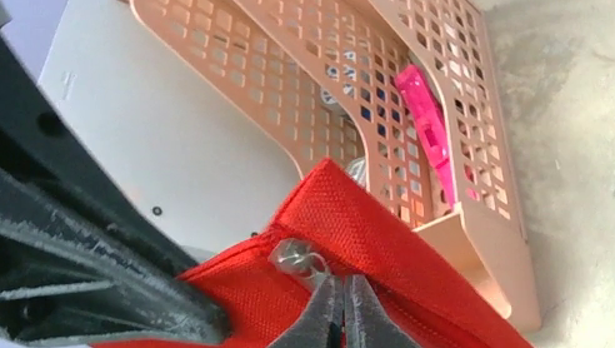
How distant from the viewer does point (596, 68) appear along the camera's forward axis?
1.357 feet

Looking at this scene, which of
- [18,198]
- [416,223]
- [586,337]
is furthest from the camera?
[416,223]

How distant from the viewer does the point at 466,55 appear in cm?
47.1

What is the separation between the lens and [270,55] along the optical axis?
0.55 m

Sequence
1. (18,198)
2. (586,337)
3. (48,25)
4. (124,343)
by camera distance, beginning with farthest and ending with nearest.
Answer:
(48,25) > (586,337) > (124,343) > (18,198)

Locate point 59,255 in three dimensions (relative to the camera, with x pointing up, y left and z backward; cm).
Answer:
(-2.5, 7.4, -16.7)

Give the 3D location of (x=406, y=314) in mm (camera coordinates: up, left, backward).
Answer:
(-39, -28, -146)

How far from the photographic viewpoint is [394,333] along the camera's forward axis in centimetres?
9.6

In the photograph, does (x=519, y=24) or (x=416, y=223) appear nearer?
(x=416, y=223)

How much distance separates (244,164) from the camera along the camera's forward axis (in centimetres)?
50.6

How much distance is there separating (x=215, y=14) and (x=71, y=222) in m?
0.39

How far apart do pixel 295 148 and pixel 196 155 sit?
0.09 meters

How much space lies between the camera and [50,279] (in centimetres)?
17.0

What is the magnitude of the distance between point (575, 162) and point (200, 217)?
0.997 ft

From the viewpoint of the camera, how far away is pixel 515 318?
347mm

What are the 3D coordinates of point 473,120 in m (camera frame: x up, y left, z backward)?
(0.041, -0.130, -0.423)

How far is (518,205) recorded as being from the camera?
41.5cm

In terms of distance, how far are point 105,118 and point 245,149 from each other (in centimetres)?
12.1

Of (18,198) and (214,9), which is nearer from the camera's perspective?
(18,198)

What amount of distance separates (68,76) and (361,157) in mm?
261

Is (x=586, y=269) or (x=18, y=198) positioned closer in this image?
(x=18, y=198)

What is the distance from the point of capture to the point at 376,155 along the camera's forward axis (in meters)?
0.46

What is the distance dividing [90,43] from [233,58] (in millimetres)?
122
